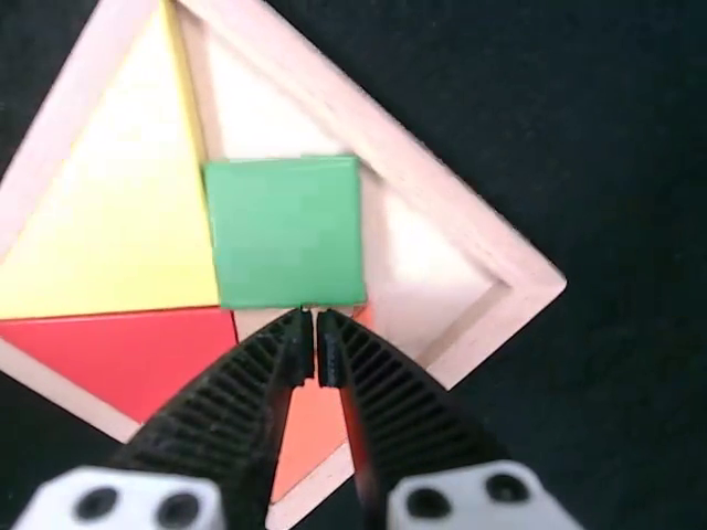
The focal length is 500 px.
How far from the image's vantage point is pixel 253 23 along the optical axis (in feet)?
0.363

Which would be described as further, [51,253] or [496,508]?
[51,253]

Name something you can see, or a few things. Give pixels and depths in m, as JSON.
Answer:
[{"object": "yellow triangle", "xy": [123, 232], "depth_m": 0.128}, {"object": "green square", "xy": [285, 231], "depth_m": 0.125}]

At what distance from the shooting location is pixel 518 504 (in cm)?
7.4

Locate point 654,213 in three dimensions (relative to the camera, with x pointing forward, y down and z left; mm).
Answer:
(127, -11, -77)

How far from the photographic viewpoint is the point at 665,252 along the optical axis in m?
0.131

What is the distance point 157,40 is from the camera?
11.0cm

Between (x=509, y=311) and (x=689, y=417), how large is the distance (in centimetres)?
7.0

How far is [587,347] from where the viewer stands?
142mm

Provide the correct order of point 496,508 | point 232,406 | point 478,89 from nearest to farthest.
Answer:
point 496,508
point 232,406
point 478,89

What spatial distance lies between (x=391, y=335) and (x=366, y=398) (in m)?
0.045

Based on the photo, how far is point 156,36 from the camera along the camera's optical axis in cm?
11.0

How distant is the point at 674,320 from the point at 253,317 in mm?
116

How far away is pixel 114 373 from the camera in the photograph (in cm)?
14.5

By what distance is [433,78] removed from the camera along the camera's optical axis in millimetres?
116

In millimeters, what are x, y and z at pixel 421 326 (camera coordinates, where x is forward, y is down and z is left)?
(140, 19, -21)

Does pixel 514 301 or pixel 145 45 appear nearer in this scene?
pixel 145 45

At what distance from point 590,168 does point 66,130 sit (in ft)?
0.412
